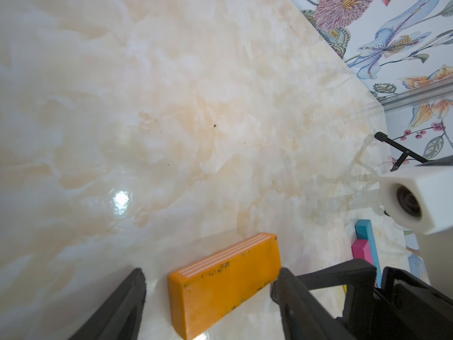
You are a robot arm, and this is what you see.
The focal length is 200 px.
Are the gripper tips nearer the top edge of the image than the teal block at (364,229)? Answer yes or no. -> No.
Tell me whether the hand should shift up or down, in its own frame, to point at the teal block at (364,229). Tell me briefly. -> Shift down.
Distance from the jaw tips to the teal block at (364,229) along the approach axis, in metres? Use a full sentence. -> Depth-wise, along the approach, the teal block at (364,229) lies in front of the fingers by 0.161 metres.
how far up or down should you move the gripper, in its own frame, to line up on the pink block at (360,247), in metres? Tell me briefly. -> Go 0.126 metres down.
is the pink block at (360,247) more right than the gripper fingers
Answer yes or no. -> yes
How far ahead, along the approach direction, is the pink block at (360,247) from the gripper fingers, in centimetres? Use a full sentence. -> The axial distance from the jaws to the pink block at (360,247) is 13.5 centimetres.
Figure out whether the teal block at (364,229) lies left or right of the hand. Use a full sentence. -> Relative to my fingers, the teal block at (364,229) is on my right.
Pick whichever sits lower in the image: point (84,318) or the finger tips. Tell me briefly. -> In the image, point (84,318) appears lower than the finger tips.
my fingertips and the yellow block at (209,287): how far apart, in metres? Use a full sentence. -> The distance from the fingertips to the yellow block at (209,287) is 0.014 metres.
